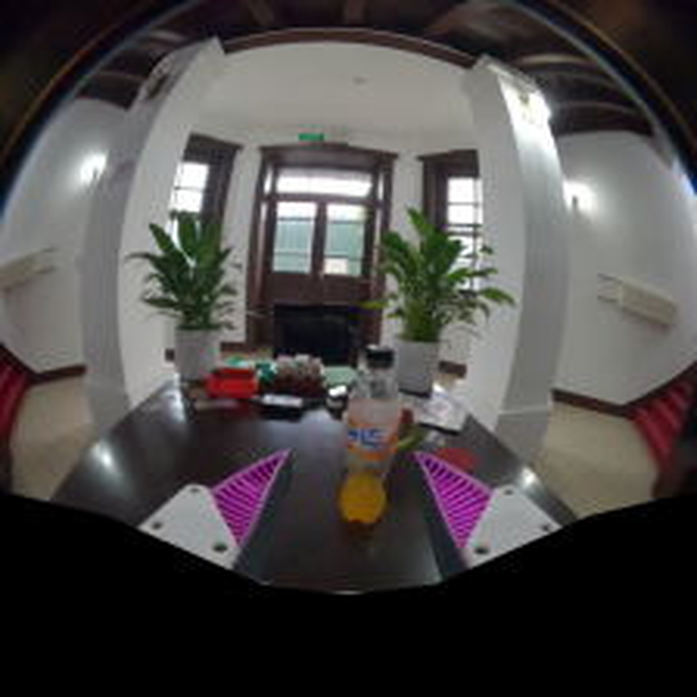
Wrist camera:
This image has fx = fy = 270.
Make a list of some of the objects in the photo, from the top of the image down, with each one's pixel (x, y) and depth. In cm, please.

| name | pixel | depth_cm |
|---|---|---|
| green potted plant | [191, 287] | 69.6 |
| green potted plant | [430, 294] | 82.7 |
| black television | [331, 334] | 125.9 |
| white cup | [284, 365] | 78.4 |
| white cup | [303, 365] | 78.0 |
| red plastic box | [234, 381] | 67.0 |
| plastic soda bottle | [374, 402] | 28.5 |
| small black box | [275, 406] | 64.1 |
| red round coaster | [452, 455] | 48.4 |

